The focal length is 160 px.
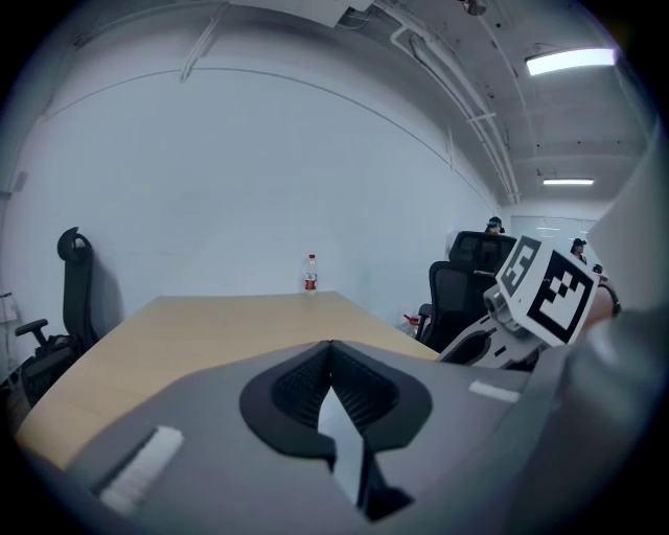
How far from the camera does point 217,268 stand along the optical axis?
681 mm

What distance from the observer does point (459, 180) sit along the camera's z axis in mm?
1667

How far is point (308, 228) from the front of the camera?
867 mm

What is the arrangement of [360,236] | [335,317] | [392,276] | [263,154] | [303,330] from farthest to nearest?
[392,276] → [360,236] → [263,154] → [335,317] → [303,330]

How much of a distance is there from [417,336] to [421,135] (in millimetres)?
1970

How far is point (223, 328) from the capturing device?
0.444 meters

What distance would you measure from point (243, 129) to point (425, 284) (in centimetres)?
190.2

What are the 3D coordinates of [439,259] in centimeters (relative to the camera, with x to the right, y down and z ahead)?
(116.7, -6.4, 154.6)

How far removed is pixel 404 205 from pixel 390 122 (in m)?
0.757

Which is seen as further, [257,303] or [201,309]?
[257,303]

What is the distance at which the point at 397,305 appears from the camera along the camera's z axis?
1296mm

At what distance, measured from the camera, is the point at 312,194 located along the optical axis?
0.849 metres

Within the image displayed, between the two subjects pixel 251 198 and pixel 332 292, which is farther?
pixel 332 292

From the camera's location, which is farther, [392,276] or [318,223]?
[392,276]

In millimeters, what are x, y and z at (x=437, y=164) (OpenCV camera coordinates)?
(1155, -1122, 1390)

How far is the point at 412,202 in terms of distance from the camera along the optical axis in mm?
1236

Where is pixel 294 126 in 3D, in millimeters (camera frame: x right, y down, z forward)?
(-229, -816, 738)

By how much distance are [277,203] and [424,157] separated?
152.1 cm

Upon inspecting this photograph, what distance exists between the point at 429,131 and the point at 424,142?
0.266 m

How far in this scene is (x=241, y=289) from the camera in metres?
0.745

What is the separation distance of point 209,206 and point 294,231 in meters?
0.451

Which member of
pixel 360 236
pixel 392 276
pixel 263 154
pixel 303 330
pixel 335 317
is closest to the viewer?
pixel 303 330

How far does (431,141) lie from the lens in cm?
132.3
